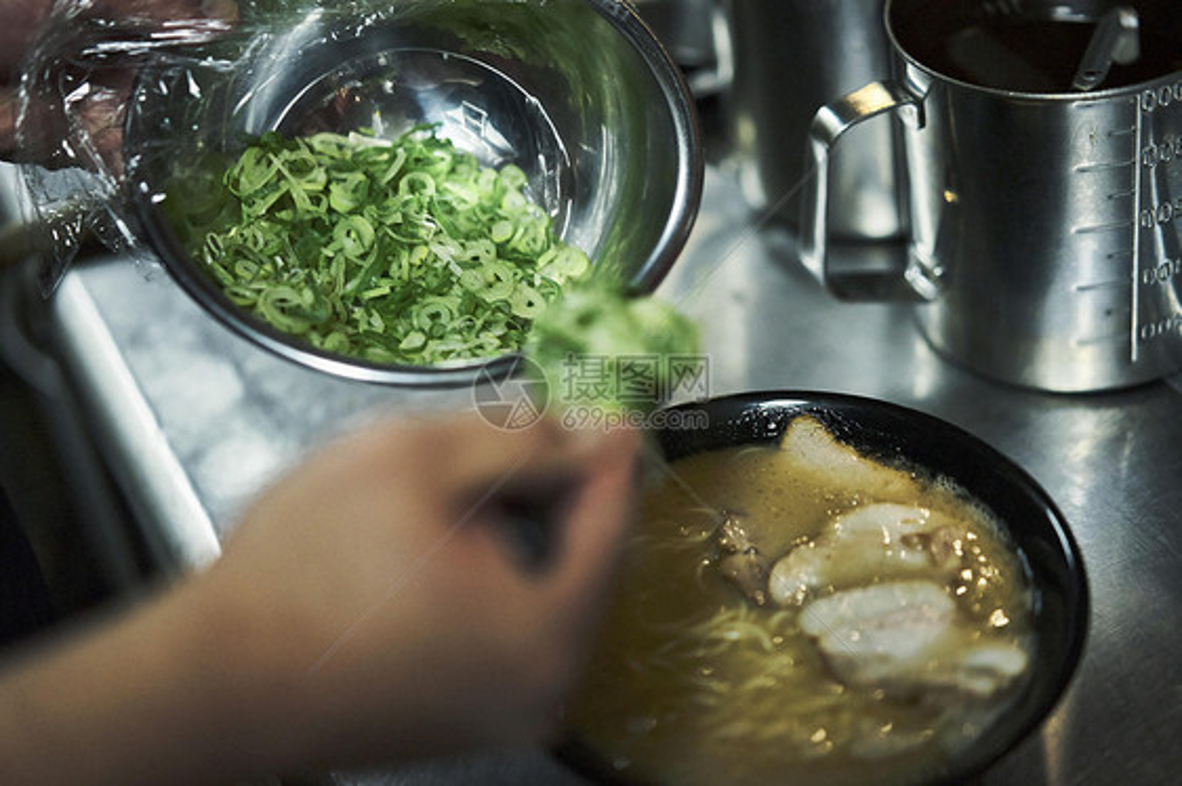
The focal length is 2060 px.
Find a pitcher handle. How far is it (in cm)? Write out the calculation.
Position in the image: (819, 185)
Edge pixels: (833, 293), (865, 85)
Size in the image = sqrt((865 - 833)^2 + (293 - 85)^2) = 210 px
True size: about 8.6 cm
Depth = focal length * true size / size in the image = 2060 * 8.6 / 210 = 84.4 cm
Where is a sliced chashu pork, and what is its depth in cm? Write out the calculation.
Position in the image: (909, 642)
Edge pixels: (802, 614), (1023, 671)
Size in the image = sqrt((1023 - 802)^2 + (671 - 614)^2) = 228 px
True size: about 8.2 cm
Depth = focal length * true size / size in the image = 2060 * 8.2 / 228 = 74.1 cm
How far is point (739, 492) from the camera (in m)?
0.81
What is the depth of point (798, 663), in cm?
75.0
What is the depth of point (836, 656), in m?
0.74
